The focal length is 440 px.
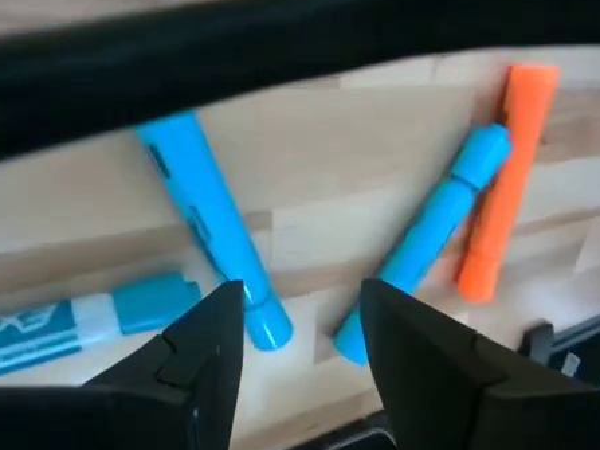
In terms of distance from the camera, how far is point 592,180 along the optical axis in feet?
0.909

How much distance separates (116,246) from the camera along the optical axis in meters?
0.139

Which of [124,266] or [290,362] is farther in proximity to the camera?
[290,362]

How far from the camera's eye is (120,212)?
0.444ft

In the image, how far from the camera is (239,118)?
0.472ft

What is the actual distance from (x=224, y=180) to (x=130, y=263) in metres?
0.044

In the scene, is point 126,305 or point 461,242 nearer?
point 126,305

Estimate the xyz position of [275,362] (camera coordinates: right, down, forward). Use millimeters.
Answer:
(-11, 63, 200)

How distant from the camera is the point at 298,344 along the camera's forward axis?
0.203 meters

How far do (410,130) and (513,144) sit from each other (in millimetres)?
52

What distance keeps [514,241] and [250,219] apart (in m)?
0.174

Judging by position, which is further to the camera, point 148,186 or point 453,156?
point 453,156

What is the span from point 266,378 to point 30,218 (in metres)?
0.125

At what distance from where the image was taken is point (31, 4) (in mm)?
103

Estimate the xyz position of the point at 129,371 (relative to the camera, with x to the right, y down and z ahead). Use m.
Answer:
(-0.024, 0.021, 0.060)

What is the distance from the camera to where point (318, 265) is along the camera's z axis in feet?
0.620

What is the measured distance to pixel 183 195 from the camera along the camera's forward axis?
12.9cm
